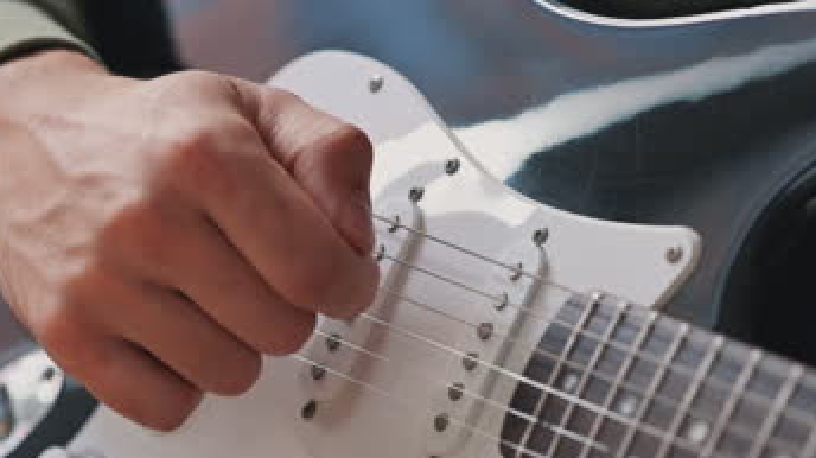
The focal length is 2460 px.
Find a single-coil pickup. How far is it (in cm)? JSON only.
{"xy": [482, 347], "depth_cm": 80.3}
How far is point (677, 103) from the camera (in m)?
0.803
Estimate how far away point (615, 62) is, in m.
0.819
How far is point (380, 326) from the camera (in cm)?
83.6
